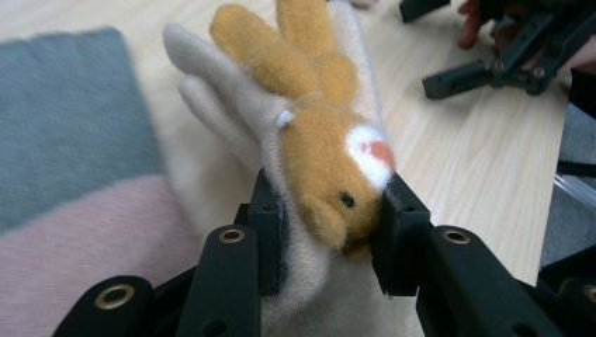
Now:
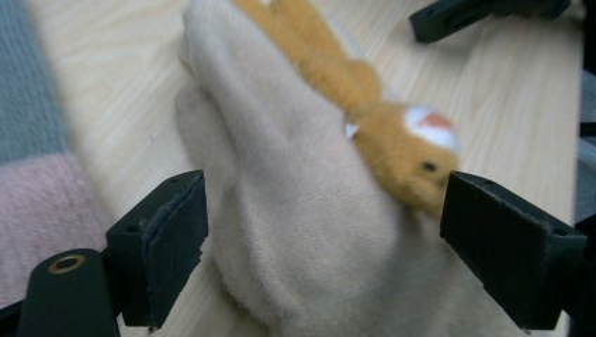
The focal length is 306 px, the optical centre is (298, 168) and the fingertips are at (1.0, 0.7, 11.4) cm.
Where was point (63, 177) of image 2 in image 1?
[161, 193]
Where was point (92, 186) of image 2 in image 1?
[179, 201]
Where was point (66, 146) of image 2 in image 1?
[160, 169]
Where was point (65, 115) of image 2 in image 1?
[157, 143]
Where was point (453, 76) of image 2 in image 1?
[454, 129]
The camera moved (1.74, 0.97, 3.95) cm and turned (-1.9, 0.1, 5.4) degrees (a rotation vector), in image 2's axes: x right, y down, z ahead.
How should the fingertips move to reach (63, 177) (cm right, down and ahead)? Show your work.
Match in image 1: (161, 193)
Lens distortion: small
Without the rotation = (161, 193) rotated by (1.9, -0.1, -5.4) degrees = (163, 196)
Parallax in x = 163 − 63 = 100 px
Pixels from centre = 163 − 298 = -135 px
Depth = (focal length × move right − pixels from centre × move ahead) ÷ parallax = (306 × 1.74 − (-135) × 3.95) ÷ 100 = (532.44 − (-533.25)) ÷ 100 = 1065.69 ÷ 100 = 10.7 cm
Right of the camera = (x − centre x) × depth ÷ focal length = (63 − 298) × 10.7 ÷ 306 = -8.2 cm
Down from the camera = (y − centre y) × depth ÷ focal length = (177 − 168) × 10.7 ÷ 306 = 0.3 cm
Offset = (right, down, depth) − fingertips = (-8.2, 0.3, 10.7) − (1.0, 0.7, 11.4) = (-9.2, -0.4, -0.7) cm
Between the fingers? no
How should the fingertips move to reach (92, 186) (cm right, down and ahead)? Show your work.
Match in image 1: (179, 201)
Lens distortion: small
Without the rotation = (179, 201) rotated by (1.9, -0.1, -5.4) degrees = (182, 202)
Parallax in x = 182 − 92 = 90 px
Pixels from centre = 182 − 298 = -116 px
Depth = (focal length × move right − pixels from centre × move ahead) ÷ parallax = (306 × 1.74 − (-116) × 3.95) ÷ 90 = (532.44 − (-458.2)) ÷ 90 = 990.64 ÷ 90 = 11.0 cm
Right of the camera = (x − centre x) × depth ÷ focal length = (92 − 298) × 11.0 ÷ 306 = -7.4 cm
Down from the camera = (y − centre y) × depth ÷ focal length = (186 − 168) × 11.0 ÷ 306 = 0.6 cm
Offset = (right, down, depth) − fingertips = (-7.4, 0.6, 11.0) − (1.0, 0.7, 11.4) = (-8.4, -0.1, -0.4) cm
Between the fingers? no
